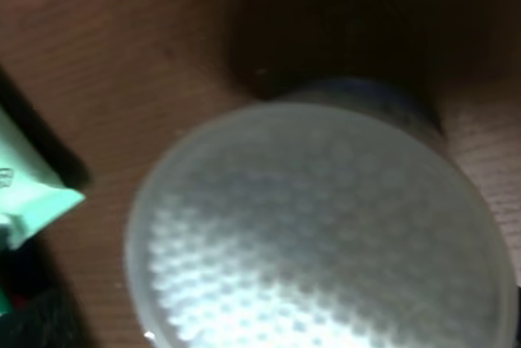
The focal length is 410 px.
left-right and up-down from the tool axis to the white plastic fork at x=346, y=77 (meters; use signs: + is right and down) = No white plastic fork in view
